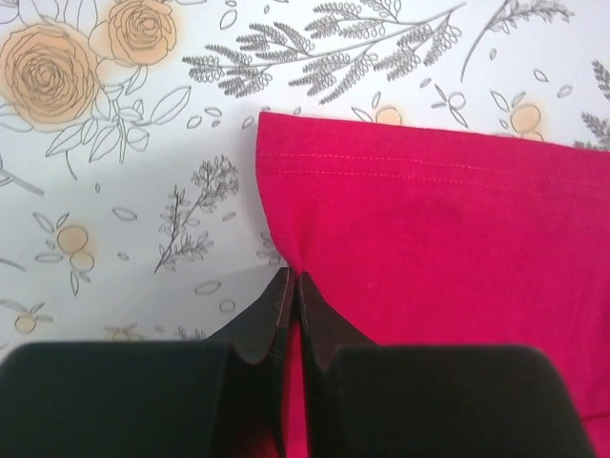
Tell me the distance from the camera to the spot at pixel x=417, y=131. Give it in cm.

Approx. 15.1 centimeters

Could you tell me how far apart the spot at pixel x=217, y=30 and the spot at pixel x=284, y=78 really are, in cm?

Approx. 3.2 centimeters

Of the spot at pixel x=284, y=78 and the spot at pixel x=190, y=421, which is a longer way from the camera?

The spot at pixel x=284, y=78

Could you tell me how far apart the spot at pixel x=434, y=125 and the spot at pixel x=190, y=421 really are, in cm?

Approx. 15.1 centimeters

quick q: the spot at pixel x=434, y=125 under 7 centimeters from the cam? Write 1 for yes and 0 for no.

0

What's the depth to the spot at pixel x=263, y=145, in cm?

Approx. 14.9 centimeters

